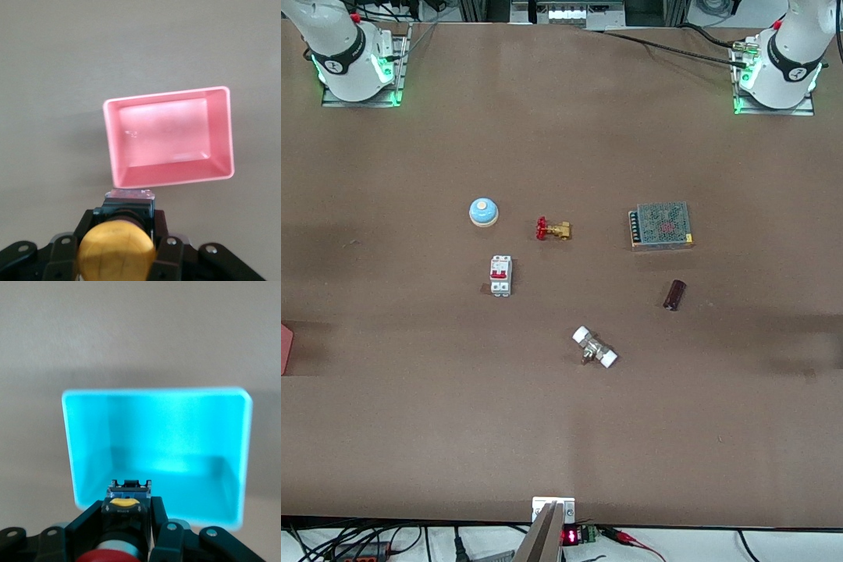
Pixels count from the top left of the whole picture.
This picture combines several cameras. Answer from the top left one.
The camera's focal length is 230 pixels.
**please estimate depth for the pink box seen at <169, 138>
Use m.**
0.338 m.

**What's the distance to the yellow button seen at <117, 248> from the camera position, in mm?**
107 mm.

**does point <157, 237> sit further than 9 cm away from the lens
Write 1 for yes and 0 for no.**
1

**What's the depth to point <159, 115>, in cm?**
33.3 cm.

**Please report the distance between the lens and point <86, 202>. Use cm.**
35.7 cm.

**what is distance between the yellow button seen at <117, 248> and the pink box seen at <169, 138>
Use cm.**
24.4 cm.

